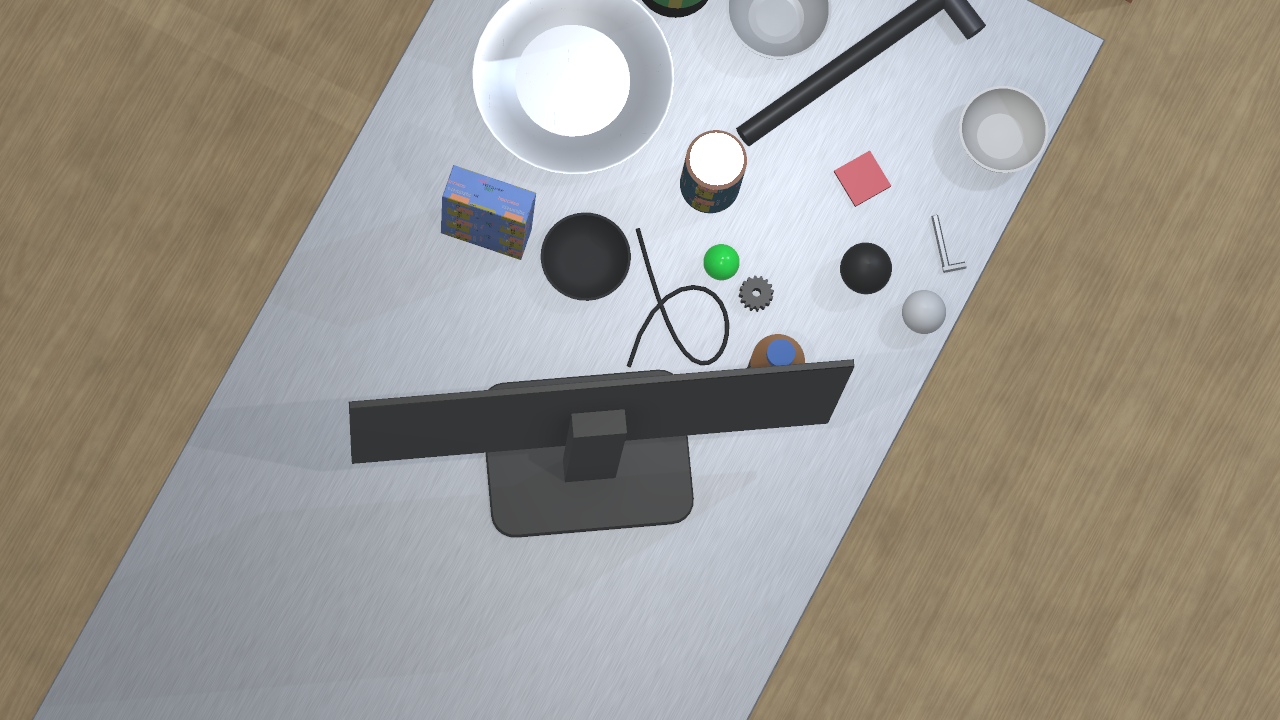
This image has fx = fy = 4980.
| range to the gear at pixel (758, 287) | 5.43 metres |
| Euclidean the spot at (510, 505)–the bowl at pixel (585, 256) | 0.29 metres |
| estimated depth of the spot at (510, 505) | 5.38 metres |
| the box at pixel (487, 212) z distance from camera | 5.27 metres |
